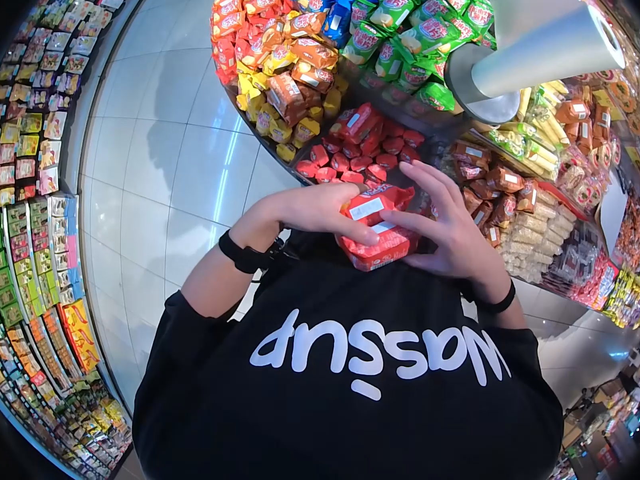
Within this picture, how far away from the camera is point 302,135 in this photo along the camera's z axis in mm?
567

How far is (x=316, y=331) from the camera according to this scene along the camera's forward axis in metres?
0.209

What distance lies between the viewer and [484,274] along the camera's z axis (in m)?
0.255

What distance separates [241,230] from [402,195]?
0.202 meters

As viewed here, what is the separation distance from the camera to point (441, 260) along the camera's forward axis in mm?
279

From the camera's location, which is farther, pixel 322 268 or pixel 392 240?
pixel 322 268

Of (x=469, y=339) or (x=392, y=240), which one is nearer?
(x=469, y=339)

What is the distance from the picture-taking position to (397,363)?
0.181 metres

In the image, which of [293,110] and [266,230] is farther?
[293,110]

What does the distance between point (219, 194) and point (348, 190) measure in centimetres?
442.9

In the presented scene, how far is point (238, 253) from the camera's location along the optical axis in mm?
298

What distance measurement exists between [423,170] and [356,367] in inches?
8.37

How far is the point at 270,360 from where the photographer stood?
190mm

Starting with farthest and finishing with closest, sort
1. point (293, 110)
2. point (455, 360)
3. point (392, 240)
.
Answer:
1. point (293, 110)
2. point (392, 240)
3. point (455, 360)

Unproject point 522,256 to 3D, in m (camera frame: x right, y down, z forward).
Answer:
(0.684, 0.056, 0.624)

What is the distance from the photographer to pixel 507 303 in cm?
27.4

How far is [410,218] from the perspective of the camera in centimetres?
26.1

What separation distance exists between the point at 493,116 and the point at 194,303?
59.6 cm

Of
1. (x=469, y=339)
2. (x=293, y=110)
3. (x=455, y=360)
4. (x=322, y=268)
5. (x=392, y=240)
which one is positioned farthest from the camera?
(x=293, y=110)

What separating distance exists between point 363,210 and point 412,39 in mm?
306

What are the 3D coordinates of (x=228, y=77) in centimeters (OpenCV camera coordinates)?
(-28.0, -48.3, 58.3)

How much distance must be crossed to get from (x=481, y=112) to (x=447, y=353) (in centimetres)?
42.0

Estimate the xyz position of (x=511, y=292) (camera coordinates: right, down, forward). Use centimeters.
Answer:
(28.2, 7.8, 27.6)
